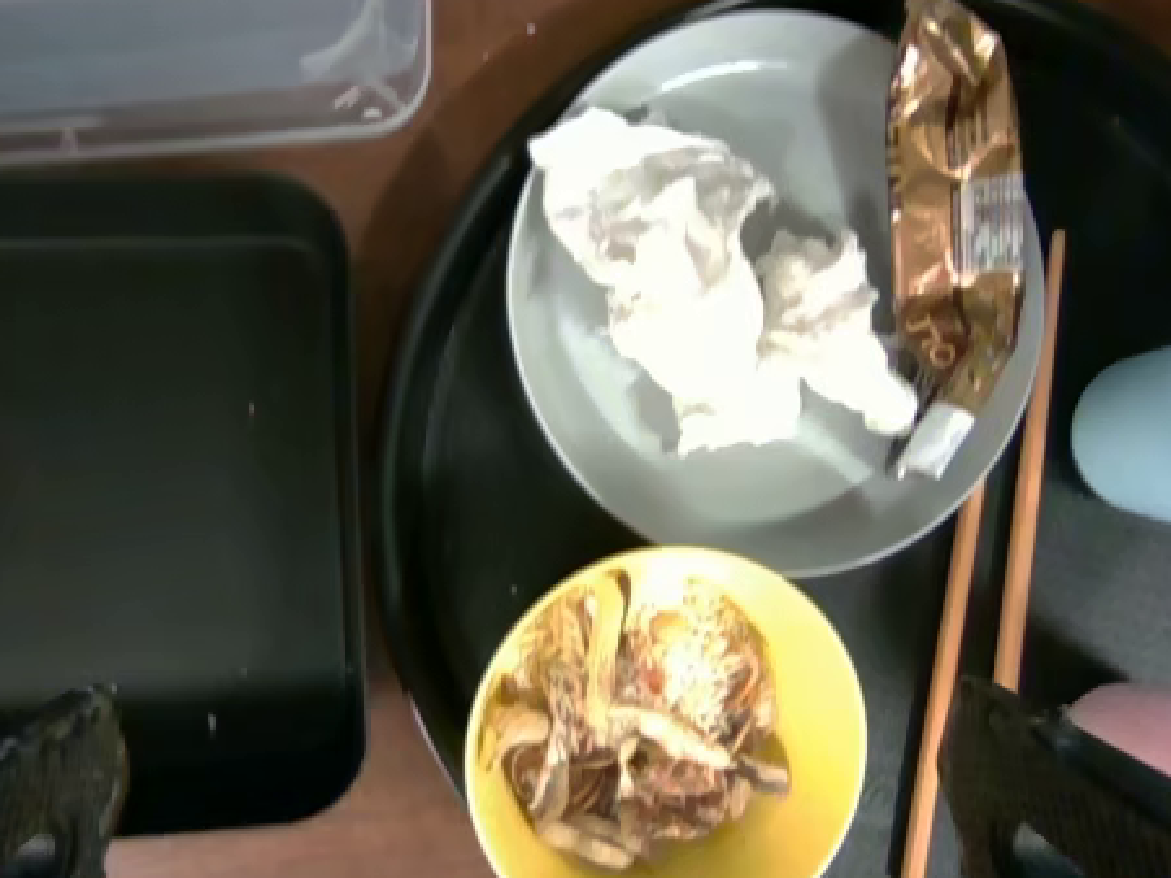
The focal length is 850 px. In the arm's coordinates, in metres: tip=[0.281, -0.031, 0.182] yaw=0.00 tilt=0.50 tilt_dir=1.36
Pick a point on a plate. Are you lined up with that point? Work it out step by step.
Plate: pixel (764, 79)
Where the gripper would land: (471, 550)
Offset right in the image: about 0.098 m
Offset up in the image: about 0.164 m
Image right, in the arm's axes = (cos(yaw), sin(yaw)) = (cos(0.00), sin(0.00)) = (1.000, 0.000)
Image up, in the arm's axes = (-sin(yaw), cos(yaw)) = (0.000, 1.000)
Move = offset right * image right + offset up * image up = 0.098 * (1.000, 0.000) + 0.164 * (0.000, 1.000) = (0.098, 0.164) m
Goal = tip + move = (0.281, -0.031) + (0.098, 0.164) = (0.379, 0.133) m
Distance to move = sqrt(0.098^2 + 0.164^2) = 0.191 m
Lined up (within 0.02 m)? 0.191 >= 0.02, so no
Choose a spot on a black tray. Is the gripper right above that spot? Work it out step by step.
Black tray: pixel (1169, 609)
Where the gripper would land: (471, 550)
Offset right in the image: about 0.267 m
Offset up in the image: about -0.023 m
Image right, in the arm's axes = (cos(yaw), sin(yaw)) = (cos(0.00), sin(0.00)) = (1.000, 0.000)
Image up, in the arm's axes = (-sin(yaw), cos(yaw)) = (0.000, 1.000)
Move = offset right * image right + offset up * image up = 0.267 * (1.000, 0.000) + (-0.023) * (0.000, 1.000) = (0.267, -0.023) m
Goal = tip + move = (0.281, -0.031) + (0.267, -0.023) = (0.548, -0.054) m
Distance to move = sqrt(0.267^2 + (-0.023)^2) = 0.268 m
Lined up (within 0.02 m)? 0.268 >= 0.02, so no
